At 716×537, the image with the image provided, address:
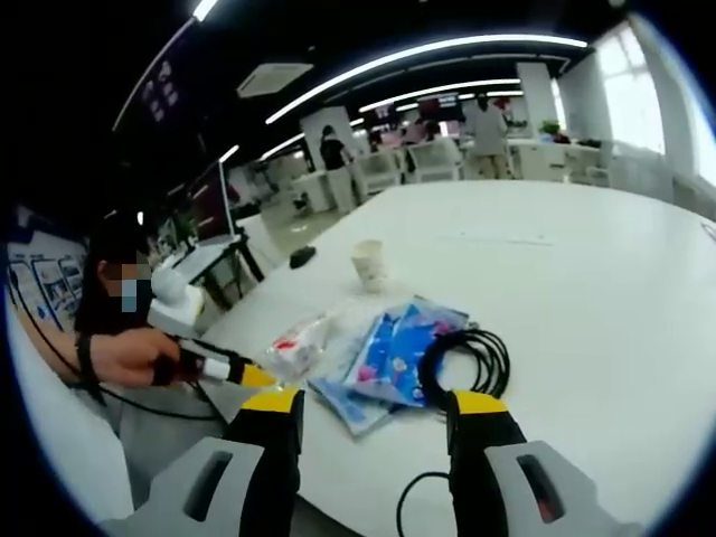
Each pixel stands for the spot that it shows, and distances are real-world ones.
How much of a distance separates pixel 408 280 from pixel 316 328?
0.203 m

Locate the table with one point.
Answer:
(582, 269)

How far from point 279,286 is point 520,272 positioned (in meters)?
0.557

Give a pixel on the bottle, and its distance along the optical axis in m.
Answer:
(297,347), 0.311 m

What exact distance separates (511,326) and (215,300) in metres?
1.793

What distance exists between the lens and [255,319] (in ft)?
1.613

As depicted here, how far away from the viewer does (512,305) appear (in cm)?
31.6

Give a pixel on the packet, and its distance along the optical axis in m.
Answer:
[401,356], 0.276 m

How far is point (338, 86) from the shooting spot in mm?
3618

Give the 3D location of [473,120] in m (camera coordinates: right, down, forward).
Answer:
(1.156, -1.751, 2.001)

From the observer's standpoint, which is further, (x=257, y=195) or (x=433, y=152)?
(x=257, y=195)

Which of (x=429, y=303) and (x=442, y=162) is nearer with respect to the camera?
(x=429, y=303)

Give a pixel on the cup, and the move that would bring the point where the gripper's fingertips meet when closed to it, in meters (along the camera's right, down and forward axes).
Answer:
(369, 265), offset (-0.010, -0.077, 0.286)

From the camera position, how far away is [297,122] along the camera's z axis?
4190 millimetres

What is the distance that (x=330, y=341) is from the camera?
37.1cm

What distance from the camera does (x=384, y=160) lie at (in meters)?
2.619

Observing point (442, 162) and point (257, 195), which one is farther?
point (257, 195)

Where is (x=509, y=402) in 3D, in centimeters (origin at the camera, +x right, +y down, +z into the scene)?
(15.6, 13.7, 20.2)

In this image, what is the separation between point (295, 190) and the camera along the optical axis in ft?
13.290

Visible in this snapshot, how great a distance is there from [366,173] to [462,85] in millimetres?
3090

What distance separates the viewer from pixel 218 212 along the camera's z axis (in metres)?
0.572
